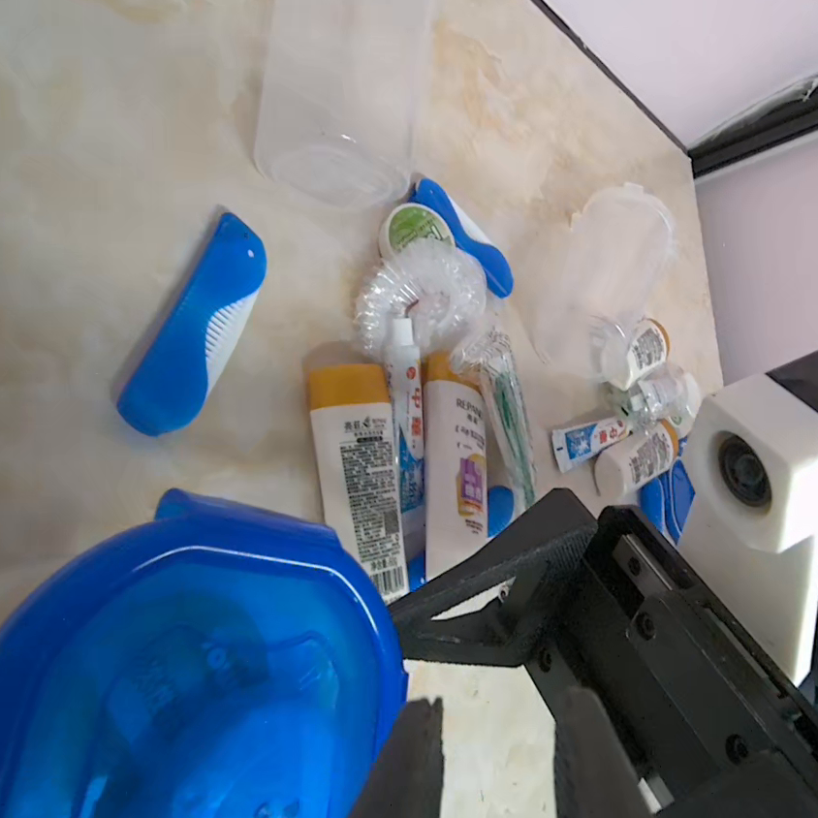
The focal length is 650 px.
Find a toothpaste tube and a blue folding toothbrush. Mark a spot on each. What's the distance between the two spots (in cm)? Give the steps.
Toothpaste tube: pixel (582, 444), depth: about 48.6 cm
Blue folding toothbrush: pixel (190, 328), depth: about 26.4 cm
Gap in the image plane: about 20.1 cm
Depth gap = 48.6 - 26.4 = 22.2 cm
Distance = sqrt(gap in the image plane^2 + depth gap^2) = sqrt(20.1^2 + 22.2^2) = 29.9 cm
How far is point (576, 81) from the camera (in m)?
0.62
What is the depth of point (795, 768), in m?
0.17
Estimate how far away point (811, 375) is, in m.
0.17
